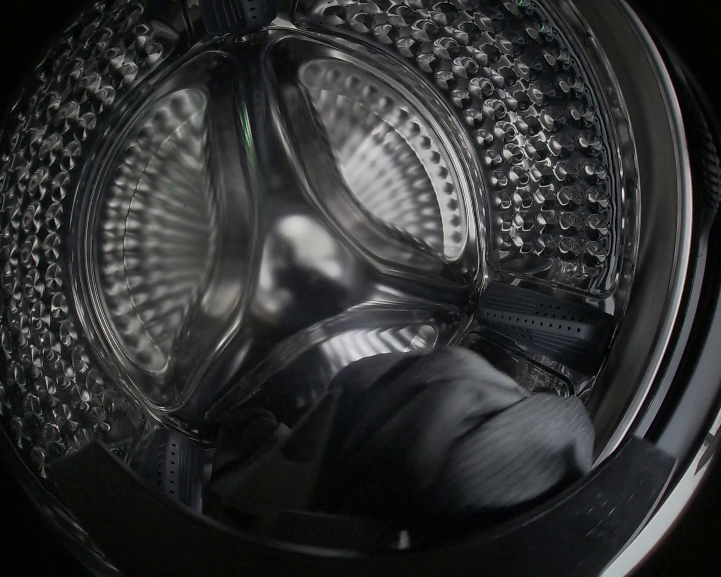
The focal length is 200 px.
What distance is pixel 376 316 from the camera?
0.195m

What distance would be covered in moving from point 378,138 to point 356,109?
0.123 feet

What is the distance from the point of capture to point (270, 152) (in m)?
0.120

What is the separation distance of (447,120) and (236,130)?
0.240m

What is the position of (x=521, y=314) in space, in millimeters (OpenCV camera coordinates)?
(177, 30, 176)

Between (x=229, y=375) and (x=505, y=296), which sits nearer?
(x=229, y=375)

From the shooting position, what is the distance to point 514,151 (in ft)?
0.513

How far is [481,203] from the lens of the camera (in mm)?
235

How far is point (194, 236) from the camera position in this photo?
0.122 m

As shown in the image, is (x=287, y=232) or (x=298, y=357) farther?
(x=298, y=357)

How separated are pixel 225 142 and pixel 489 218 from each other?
312 millimetres

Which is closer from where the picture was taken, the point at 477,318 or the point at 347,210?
the point at 347,210

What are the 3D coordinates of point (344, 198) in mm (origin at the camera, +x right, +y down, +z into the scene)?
(-13, -73, 150)

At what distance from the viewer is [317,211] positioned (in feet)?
0.459

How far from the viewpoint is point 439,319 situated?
262mm

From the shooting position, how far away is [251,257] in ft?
0.421

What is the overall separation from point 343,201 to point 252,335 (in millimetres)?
133
